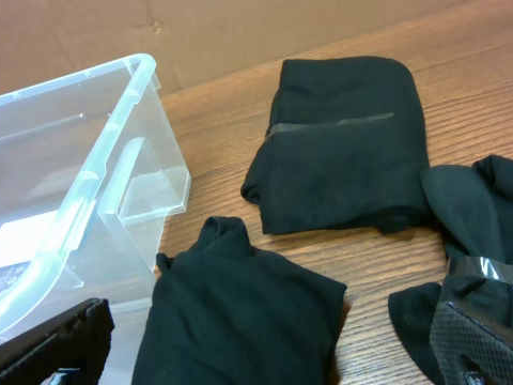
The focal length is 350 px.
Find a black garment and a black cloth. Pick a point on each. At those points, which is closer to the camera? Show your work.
Black garment: pixel (245, 321), depth ~ 20.5 cm
Black cloth: pixel (340, 160), depth ~ 29.6 cm
Depths: 20.5 < 29.6
Closer: black garment
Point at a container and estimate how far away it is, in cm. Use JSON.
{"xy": [62, 180], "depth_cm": 41.0}
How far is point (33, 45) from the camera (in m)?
0.531
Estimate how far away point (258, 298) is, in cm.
21.5
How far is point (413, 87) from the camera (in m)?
0.349
